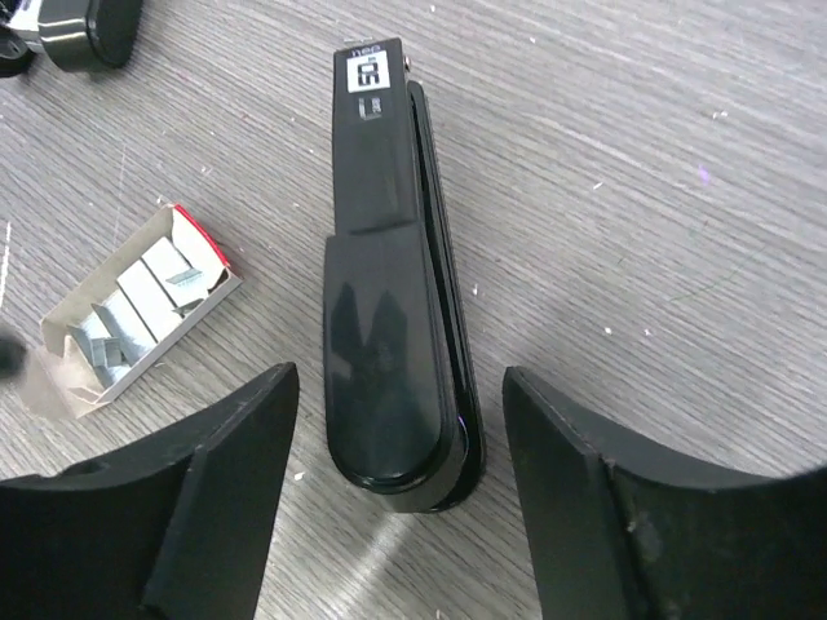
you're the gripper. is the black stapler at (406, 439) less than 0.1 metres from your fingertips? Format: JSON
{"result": true}
